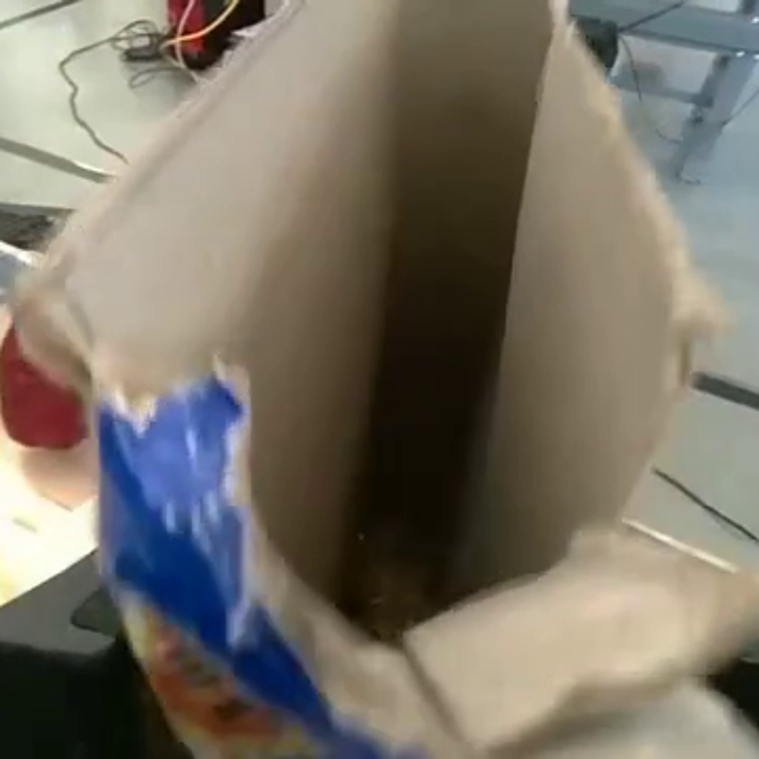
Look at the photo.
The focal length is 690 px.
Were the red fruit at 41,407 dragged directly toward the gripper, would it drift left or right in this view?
right
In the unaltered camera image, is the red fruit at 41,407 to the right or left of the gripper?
left
